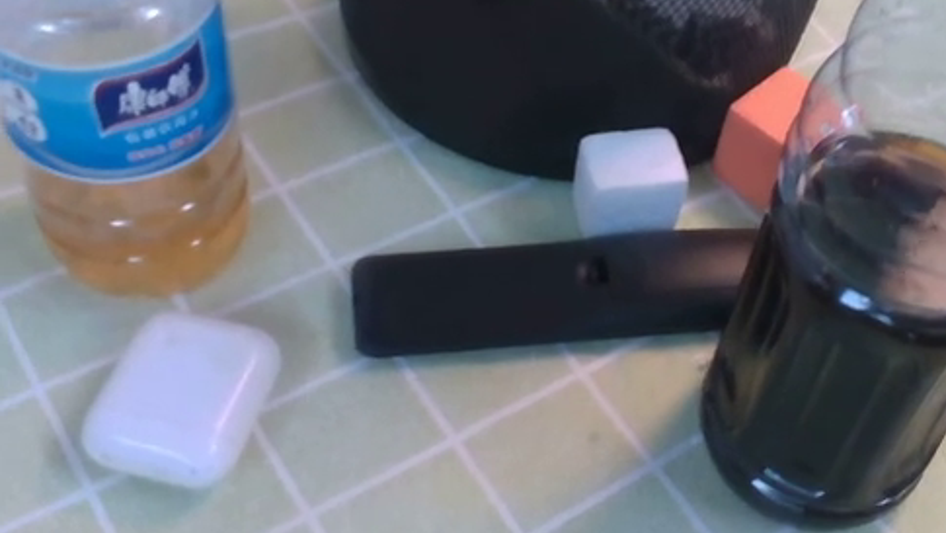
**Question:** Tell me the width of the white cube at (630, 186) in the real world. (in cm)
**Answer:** Around 3.8 cm.

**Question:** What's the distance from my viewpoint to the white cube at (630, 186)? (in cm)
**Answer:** Around 39.0 cm.

